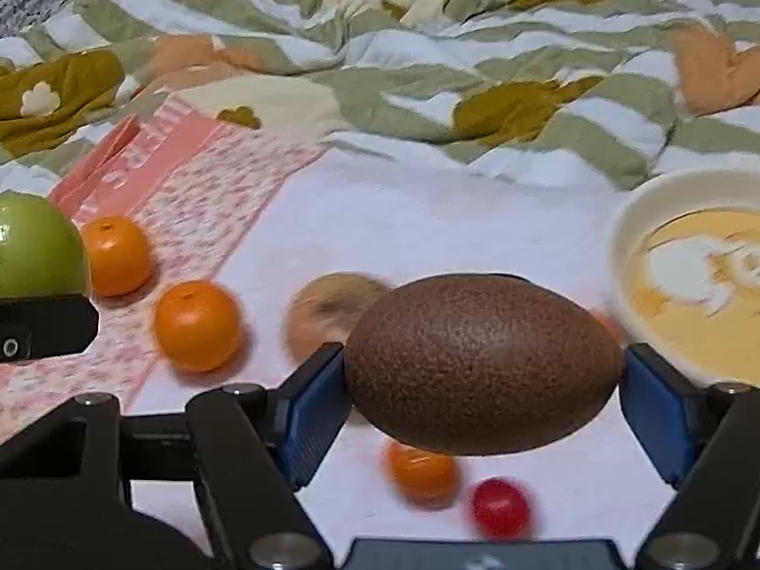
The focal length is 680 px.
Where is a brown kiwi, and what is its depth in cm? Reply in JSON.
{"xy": [455, 364], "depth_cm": 12.5}
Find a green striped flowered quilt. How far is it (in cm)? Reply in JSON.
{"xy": [410, 35], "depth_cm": 104.2}
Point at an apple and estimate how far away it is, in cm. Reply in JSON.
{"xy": [16, 245], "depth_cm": 17.4}
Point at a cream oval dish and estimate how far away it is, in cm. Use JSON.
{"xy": [748, 277], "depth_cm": 41.5}
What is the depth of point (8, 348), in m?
0.15
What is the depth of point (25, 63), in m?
1.00
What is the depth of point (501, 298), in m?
0.14
